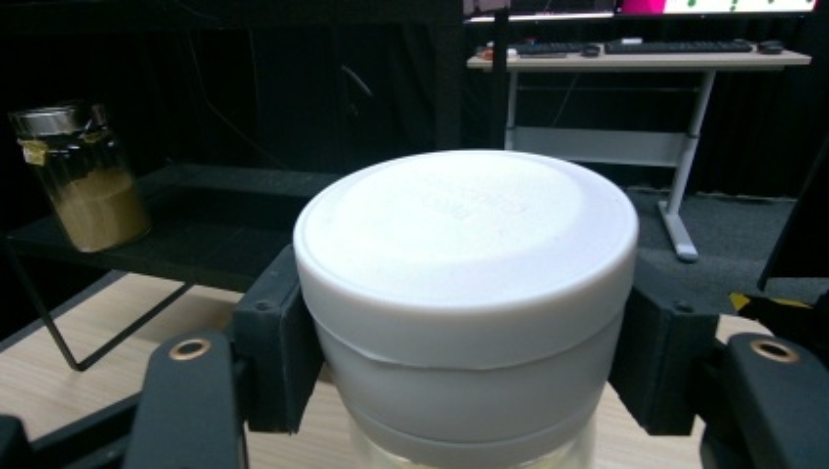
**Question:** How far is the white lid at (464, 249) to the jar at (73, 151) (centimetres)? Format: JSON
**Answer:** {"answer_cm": 34.7}

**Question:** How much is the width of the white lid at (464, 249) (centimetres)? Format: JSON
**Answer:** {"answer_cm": 5.1}

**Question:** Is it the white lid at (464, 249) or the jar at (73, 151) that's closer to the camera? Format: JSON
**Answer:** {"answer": "white lid"}

